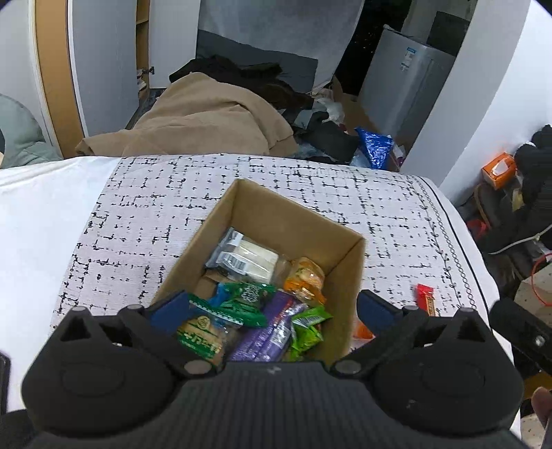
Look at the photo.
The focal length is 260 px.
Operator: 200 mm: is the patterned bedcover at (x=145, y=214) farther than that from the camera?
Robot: Yes
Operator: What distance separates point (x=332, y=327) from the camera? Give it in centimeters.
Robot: 23.3 cm
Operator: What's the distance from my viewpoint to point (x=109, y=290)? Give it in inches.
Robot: 10.1 in
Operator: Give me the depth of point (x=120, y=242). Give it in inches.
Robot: 11.9 in
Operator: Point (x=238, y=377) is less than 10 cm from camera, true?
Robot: Yes
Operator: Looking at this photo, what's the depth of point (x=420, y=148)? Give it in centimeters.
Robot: 88.7 cm
